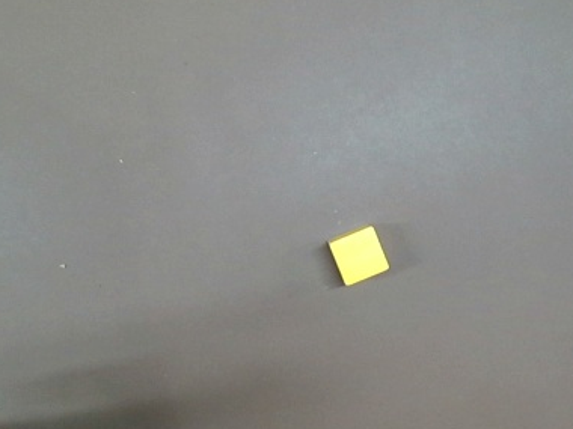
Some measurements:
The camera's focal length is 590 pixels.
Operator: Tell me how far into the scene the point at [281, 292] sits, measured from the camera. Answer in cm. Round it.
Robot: Approximately 67 cm.
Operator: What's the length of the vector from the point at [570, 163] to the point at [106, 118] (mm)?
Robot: Estimated: 526 mm.
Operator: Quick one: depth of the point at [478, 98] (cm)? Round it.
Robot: Looks like 65 cm.
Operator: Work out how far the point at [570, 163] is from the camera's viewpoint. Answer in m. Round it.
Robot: Around 0.65 m.
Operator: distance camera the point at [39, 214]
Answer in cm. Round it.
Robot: About 68 cm from the camera.
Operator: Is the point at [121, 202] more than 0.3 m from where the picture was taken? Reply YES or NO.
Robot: YES
